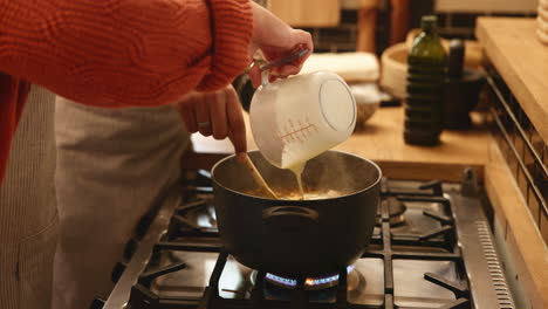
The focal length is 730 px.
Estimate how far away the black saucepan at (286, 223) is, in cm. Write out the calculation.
Opposite edges: (214, 212), (377, 212)
True size: about 22.0 cm
Size in pixels = 377 - 214 = 163 px
Depth = focal length * true size / size in pixels = 730 * 22.0 / 163 = 98.5 cm
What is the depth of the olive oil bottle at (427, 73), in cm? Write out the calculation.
Opposite edges: (431, 15), (423, 146)
True size: about 28.4 cm
Size in pixels = sqrt((431 - 423)^2 + (146 - 15)^2) = 131 px
Depth = focal length * true size / size in pixels = 730 * 28.4 / 131 = 158.3 cm
